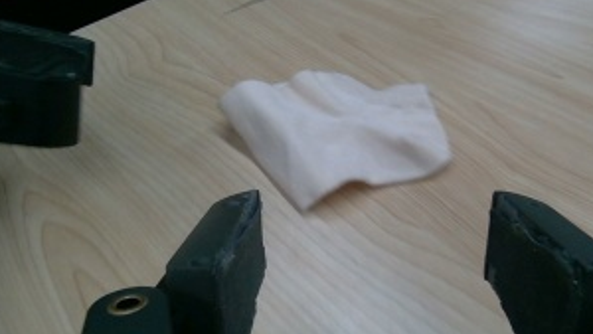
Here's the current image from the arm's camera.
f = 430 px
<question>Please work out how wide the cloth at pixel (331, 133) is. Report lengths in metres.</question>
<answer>Around 0.107 metres across.</answer>
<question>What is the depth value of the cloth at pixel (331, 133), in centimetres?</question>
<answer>The depth is 23.0 centimetres.</answer>
